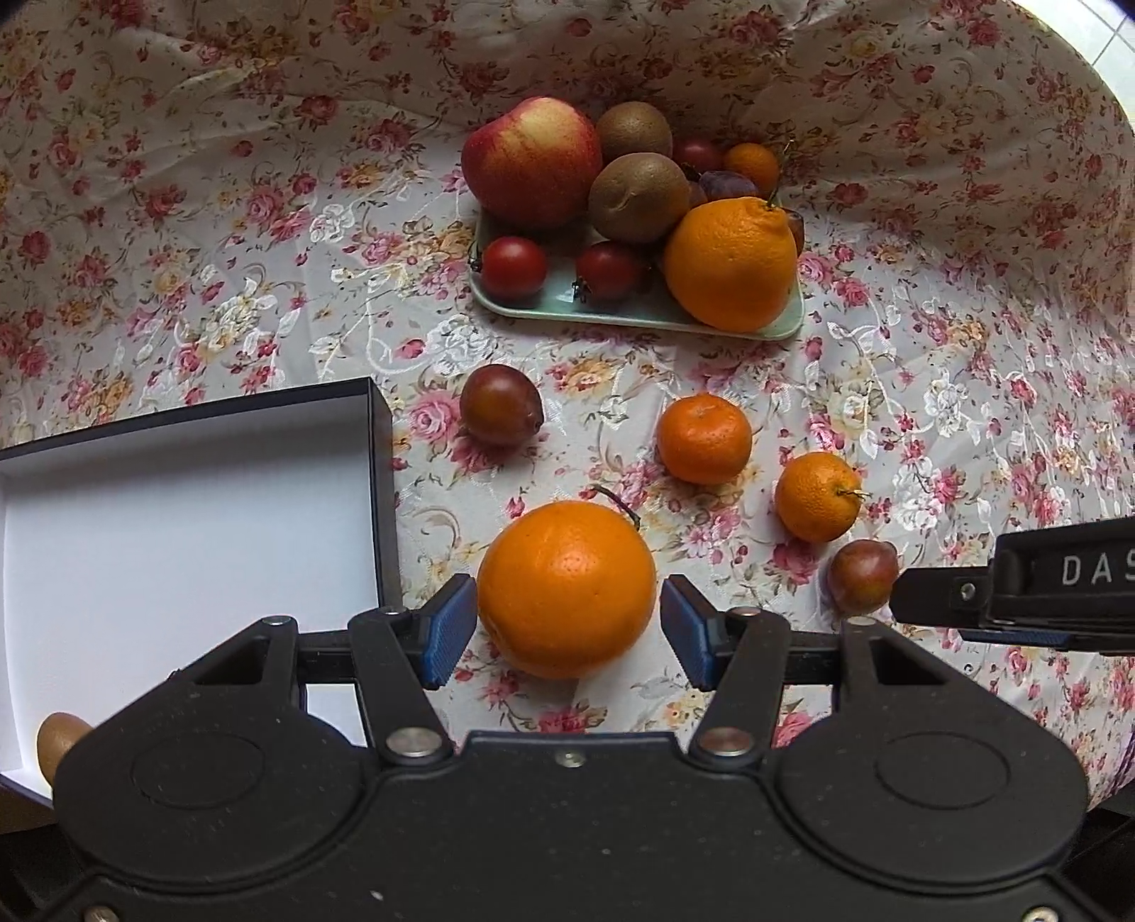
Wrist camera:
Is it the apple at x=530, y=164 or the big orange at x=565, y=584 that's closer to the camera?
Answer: big orange
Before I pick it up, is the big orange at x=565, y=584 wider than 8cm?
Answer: no
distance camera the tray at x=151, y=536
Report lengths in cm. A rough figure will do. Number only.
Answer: 21
